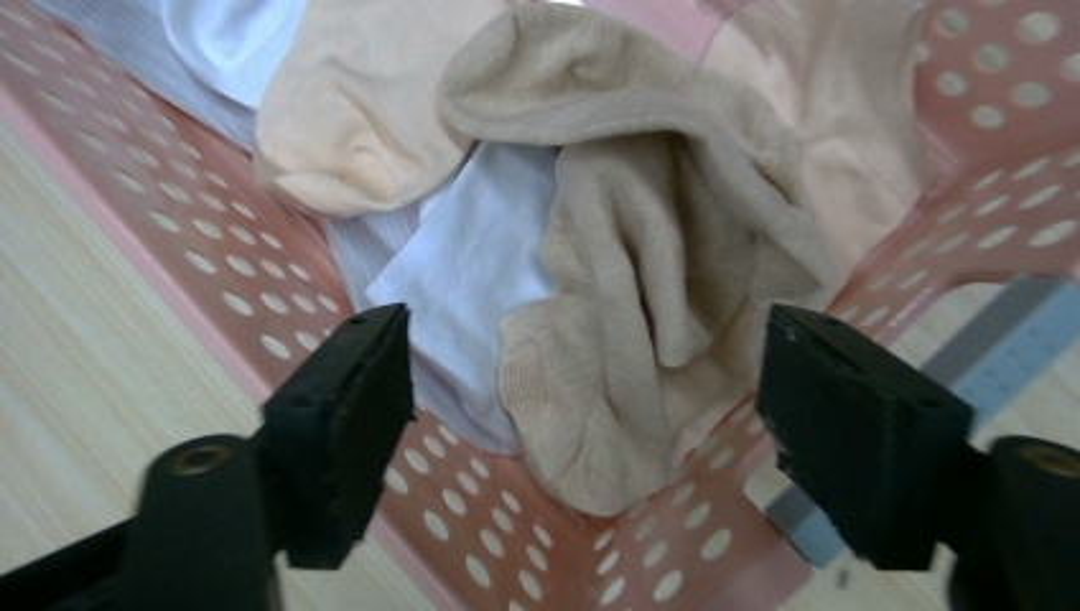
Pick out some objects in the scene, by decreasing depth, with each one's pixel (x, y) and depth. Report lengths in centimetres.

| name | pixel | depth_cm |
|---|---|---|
| white cloth | [365, 245] | 20.1 |
| white cloth | [131, 34] | 19.8 |
| beige sock | [347, 123] | 18.6 |
| white cloth | [475, 260] | 18.1 |
| beige sock | [839, 75] | 17.9 |
| beige sock | [678, 215] | 17.3 |
| pink plastic laundry basket | [255, 278] | 16.0 |

